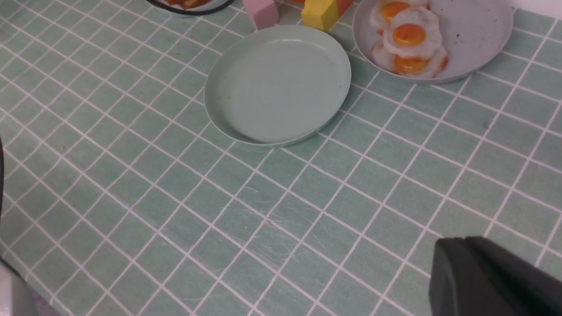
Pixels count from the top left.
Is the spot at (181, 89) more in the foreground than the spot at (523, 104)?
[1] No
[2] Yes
1

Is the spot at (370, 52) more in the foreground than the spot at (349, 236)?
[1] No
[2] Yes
1

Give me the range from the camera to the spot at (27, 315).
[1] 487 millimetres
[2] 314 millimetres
1

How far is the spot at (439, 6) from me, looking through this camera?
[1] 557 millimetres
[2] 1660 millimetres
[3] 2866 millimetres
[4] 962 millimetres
1

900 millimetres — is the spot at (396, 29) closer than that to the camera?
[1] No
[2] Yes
2

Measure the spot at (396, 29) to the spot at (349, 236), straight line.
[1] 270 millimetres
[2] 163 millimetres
1

